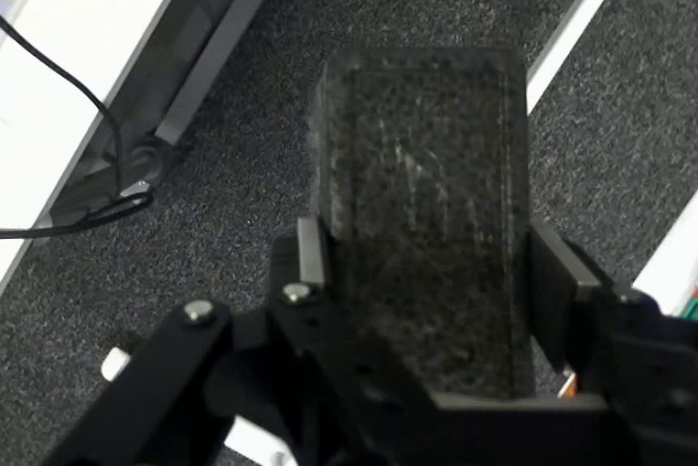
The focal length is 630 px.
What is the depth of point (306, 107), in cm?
119.1
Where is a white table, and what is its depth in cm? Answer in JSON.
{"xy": [88, 7], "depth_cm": 42.6}
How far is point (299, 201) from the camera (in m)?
1.211
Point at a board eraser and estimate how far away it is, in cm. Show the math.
Position in the image: (420, 217)
Opposite edges: (323, 225), (528, 221)
Apparent size = sqrt((528 - 323)^2 + (225 - 221)^2) = 205 px
True size ≈ 5.1 cm
Depth = focal length * true size / apparent size = 630 * 5.1 / 205 = 15.7 cm
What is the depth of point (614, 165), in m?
1.230
